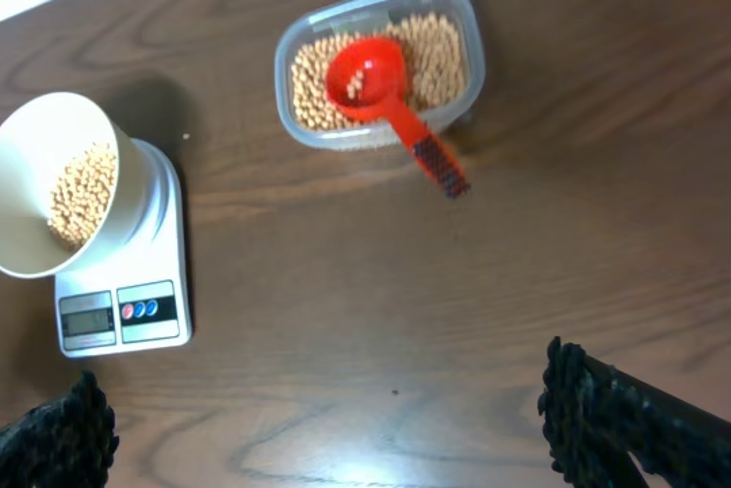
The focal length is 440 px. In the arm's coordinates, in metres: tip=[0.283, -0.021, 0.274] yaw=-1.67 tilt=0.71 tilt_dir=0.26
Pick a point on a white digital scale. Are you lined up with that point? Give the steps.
White digital scale: pixel (121, 298)
Spot straight below the gripper: (412, 358)
Offset right in the picture: about -0.279 m
Offset up in the picture: about 0.052 m
Picture right, in the arm's axes = (cos(yaw), sin(yaw)) = (cos(-1.67), sin(-1.67)) = (-0.099, -0.995)
Picture up, in the arm's axes = (-sin(yaw), cos(yaw)) = (0.995, -0.099)
Move = offset right * picture right + offset up * picture up = -0.279 * (-0.099, -0.995) + 0.052 * (0.995, -0.099) = (0.079, 0.272) m
Target = tip + move = (0.283, -0.021) + (0.079, 0.272) = (0.362, 0.251) m
Length of the move = sqrt(0.079^2 + 0.272^2) = 0.283 m
Lined up (within 0.02 m)? 0.283 >= 0.02, so no
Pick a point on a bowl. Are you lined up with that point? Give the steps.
Bowl: pixel (52, 129)
Spot straight below the gripper: (412, 358)
Offset right in the picture: about -0.331 m
Offset up in the picture: about 0.212 m
Picture right, in the arm's axes = (cos(yaw), sin(yaw)) = (cos(-1.67), sin(-1.67)) = (-0.099, -0.995)
Picture up, in the arm's axes = (-sin(yaw), cos(yaw)) = (0.995, -0.099)
Move = offset right * picture right + offset up * picture up = -0.331 * (-0.099, -0.995) + 0.212 * (0.995, -0.099) = (0.244, 0.308) m
Target = tip + move = (0.283, -0.021) + (0.244, 0.308) = (0.527, 0.287) m
Length of the move = sqrt(0.244^2 + 0.308^2) = 0.393 m
Lined up (within 0.02 m)? 0.393 >= 0.02, so no
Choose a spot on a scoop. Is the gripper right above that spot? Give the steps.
Scoop: pixel (371, 56)
Spot straight below the gripper: (412, 358)
Offset right in the picture: about -0.018 m
Offset up in the picture: about 0.239 m
Picture right, in the arm's axes = (cos(yaw), sin(yaw)) = (cos(-1.67), sin(-1.67)) = (-0.099, -0.995)
Picture up, in the arm's axes = (-sin(yaw), cos(yaw)) = (0.995, -0.099)
Move = offset right * picture right + offset up * picture up = -0.018 * (-0.099, -0.995) + 0.239 * (0.995, -0.099) = (0.240, -0.006) m
Target = tip + move = (0.283, -0.021) + (0.240, -0.006) = (0.523, -0.027) m
Length of the move = sqrt(0.240^2 + (-0.006)^2) = 0.240 m
Lined up (within 0.02 m)? 0.240 >= 0.02, so no
